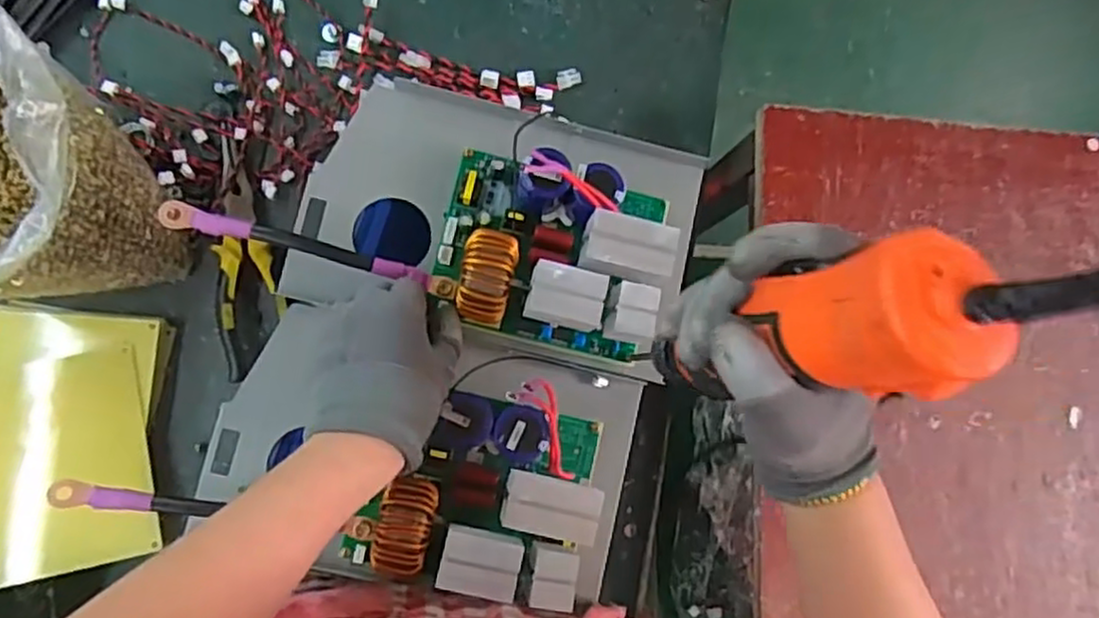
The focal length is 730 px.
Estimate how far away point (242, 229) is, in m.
0.476
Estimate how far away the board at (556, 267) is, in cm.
48.4
